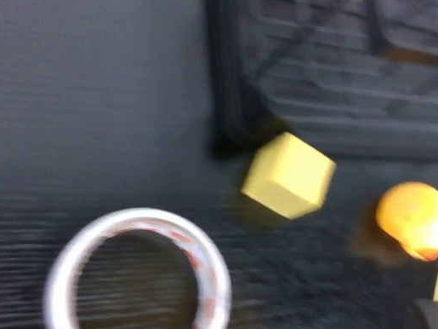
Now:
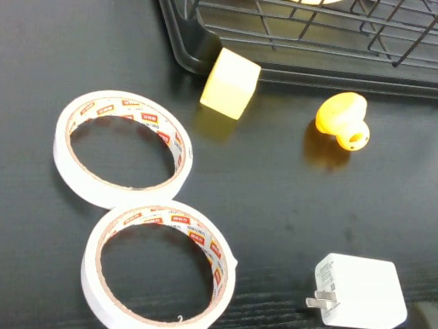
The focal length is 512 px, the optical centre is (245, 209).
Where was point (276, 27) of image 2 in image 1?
[354, 67]
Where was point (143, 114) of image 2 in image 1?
[170, 232]
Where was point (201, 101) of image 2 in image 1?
[246, 192]
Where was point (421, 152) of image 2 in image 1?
out of view
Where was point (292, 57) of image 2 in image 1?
[367, 118]
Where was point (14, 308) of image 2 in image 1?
out of view
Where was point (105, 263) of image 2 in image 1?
out of view
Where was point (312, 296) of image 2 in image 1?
out of view
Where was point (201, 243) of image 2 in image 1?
out of view
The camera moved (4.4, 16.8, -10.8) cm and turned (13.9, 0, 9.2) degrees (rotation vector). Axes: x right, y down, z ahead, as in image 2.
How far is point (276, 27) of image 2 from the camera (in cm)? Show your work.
Match in image 1: (354, 67)
Lens distortion: small
Without the rotation = (354, 67) rotated by (-13.9, 0, -9.2) degrees = (336, 179)
Shift in y = 179 - 27 = 152 px
Pixels from centre = 179 - 209 = -30 px
Depth = (focal length * move down - pixels from centre * move ahead) / shift = (512 * 16.8 - (-30) * (-10.8)) / 152 = (8601.6 - 324) / 152 = 8277.6 / 152 = 54.5 cm
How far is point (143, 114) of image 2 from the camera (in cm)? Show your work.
Match in image 1: (170, 232)
Lens distortion: small
Without the rotation = (170, 232) rotated by (-13.9, 0, -9.2) degrees = (182, 372)
Shift in y = 372 - 114 = 258 px
Pixels from centre = 372 - 209 = 163 px
Depth = (focal length * move down - pixels from centre * move ahead) / shift = (512 * 16.8 - 163 * (-10.8)) / 258 = (8601.6 - (-1760.4)) / 258 = 10362 / 258 = 40.2 cm
